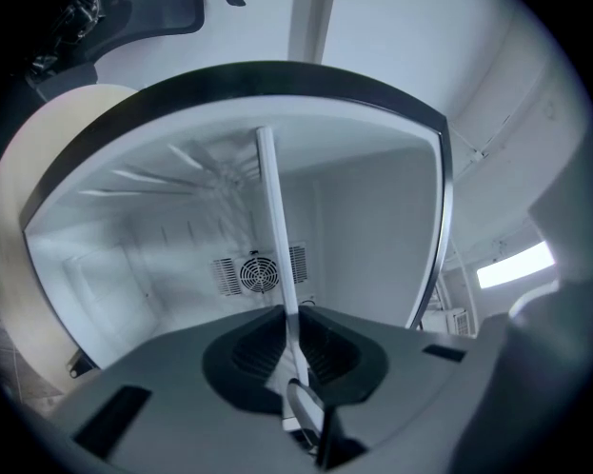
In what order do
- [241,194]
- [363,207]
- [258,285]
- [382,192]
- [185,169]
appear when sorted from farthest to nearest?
[258,285] > [241,194] > [363,207] > [382,192] > [185,169]

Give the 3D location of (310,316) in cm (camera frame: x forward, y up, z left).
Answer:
(8.6, -5.2, -0.9)

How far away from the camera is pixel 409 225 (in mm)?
101

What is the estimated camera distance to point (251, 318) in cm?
8.0

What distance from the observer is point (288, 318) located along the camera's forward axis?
9.6 centimetres

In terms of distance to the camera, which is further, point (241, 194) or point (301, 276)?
point (301, 276)

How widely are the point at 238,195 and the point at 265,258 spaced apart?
0.126 m

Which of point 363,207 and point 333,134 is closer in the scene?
point 333,134

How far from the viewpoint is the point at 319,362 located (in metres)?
0.076

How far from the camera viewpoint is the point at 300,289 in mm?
317

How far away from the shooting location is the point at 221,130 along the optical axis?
0.062 meters

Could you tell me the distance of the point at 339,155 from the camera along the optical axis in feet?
0.376

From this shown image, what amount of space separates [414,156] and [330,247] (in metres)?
0.198

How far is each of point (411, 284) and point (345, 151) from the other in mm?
127

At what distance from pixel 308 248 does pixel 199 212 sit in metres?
0.220

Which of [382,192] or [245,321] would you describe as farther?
[382,192]

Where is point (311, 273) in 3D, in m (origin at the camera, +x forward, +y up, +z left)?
(0.311, -0.081, -0.034)

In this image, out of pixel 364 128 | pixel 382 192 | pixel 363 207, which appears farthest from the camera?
pixel 363 207

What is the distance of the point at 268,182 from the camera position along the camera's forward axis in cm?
7.7

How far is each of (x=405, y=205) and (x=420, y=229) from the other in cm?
2.3

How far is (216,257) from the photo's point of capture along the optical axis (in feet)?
0.832

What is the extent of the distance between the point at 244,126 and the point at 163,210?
0.848 feet

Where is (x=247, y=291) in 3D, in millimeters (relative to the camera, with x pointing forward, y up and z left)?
(286, -117, 105)
